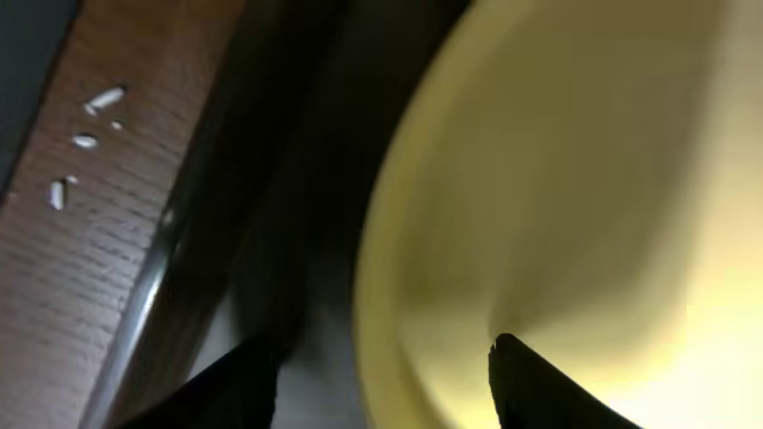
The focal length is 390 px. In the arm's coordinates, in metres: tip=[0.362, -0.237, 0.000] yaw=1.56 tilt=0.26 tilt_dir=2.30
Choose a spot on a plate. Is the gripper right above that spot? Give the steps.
Plate: pixel (572, 179)
Spot straight below the gripper: (379, 346)
Offset right in the picture ≈ 0.050 m
Offset up in the picture ≈ 0.041 m
Picture right, in the arm's axes = (cos(yaw), sin(yaw)) = (cos(1.56), sin(1.56)) = (0.011, 1.000)
Picture up, in the arm's axes = (-sin(yaw), cos(yaw)) = (-1.000, 0.011)
Move = offset right × picture right + offset up × picture up = 0.050 × (0.011, 1.000) + 0.041 × (-1.000, 0.011) = (-0.040, 0.050) m
Target = tip + move = (0.362, -0.237) + (-0.040, 0.050) = (0.322, -0.187) m
Distance to move = √((-0.040)² + 0.050²) = 0.064 m
Lined up (within 0.02 m)? 0.064 ≥ 0.02, so no
